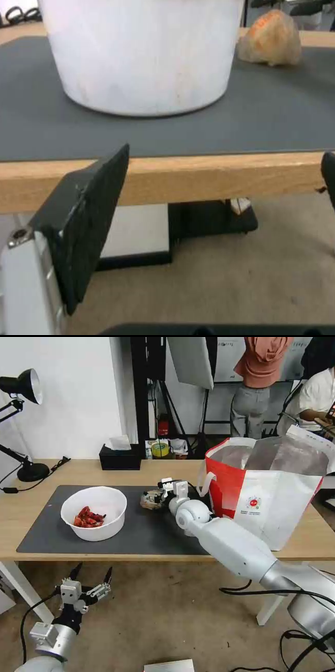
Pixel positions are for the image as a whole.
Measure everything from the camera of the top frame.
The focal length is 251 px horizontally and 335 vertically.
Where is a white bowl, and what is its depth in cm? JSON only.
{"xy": [144, 40], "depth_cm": 20.9}
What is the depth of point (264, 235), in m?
1.253
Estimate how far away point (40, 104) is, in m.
0.261
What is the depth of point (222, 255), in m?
1.157
